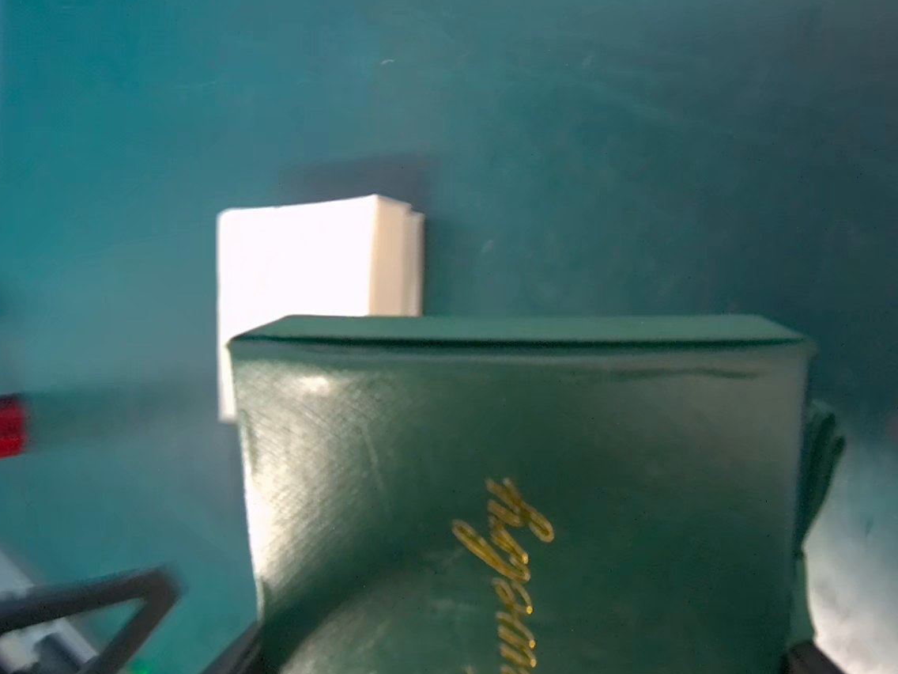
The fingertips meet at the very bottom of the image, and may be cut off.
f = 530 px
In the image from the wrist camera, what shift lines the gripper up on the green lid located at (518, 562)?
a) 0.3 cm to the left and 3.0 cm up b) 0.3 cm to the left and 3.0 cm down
a
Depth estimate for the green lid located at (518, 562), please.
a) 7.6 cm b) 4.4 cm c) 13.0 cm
a
